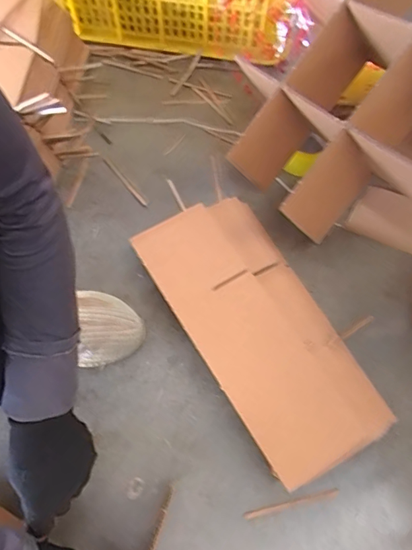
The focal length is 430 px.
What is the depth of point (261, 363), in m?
0.57
